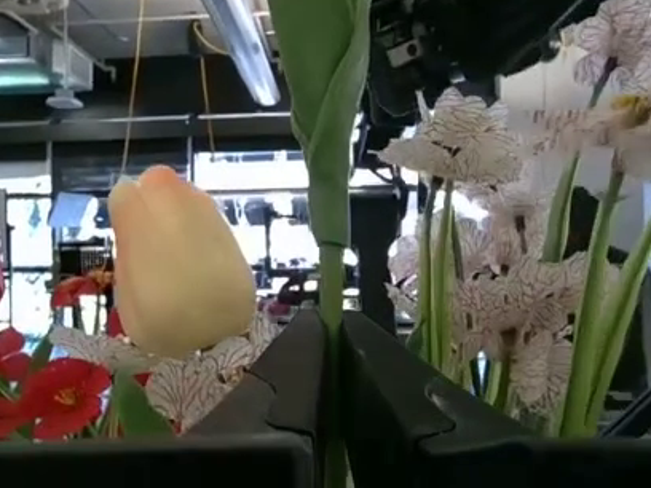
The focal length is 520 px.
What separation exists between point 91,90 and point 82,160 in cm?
64.3

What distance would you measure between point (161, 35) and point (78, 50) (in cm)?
73.5

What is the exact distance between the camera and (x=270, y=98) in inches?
175.75

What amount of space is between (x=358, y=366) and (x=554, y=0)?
24.1cm

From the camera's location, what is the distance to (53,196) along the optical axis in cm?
441.6

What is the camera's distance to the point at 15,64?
3952 mm

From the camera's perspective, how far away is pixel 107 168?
14.858 ft

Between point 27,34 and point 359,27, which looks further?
point 27,34

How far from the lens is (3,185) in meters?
4.366

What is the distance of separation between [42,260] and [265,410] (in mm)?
4975

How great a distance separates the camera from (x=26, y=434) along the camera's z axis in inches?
7.85

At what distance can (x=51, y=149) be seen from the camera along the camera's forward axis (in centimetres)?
445.3

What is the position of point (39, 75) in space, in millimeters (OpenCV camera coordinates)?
(-2385, -1402, 4092)

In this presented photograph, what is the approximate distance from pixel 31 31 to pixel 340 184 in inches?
174.32

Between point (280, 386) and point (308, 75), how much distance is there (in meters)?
0.059

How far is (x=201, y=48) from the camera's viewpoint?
4.487m

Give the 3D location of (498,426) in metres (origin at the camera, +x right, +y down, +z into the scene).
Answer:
(0.020, 0.021, 0.062)

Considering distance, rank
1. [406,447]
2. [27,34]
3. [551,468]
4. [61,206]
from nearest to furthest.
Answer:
[551,468] < [406,447] < [27,34] < [61,206]

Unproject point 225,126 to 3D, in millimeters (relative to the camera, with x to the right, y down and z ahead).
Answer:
(-907, -1056, 4602)

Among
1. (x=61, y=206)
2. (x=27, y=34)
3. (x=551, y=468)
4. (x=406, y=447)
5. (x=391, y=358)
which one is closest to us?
(x=551, y=468)

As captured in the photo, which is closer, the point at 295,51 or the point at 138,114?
the point at 295,51

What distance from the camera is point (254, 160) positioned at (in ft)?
15.096
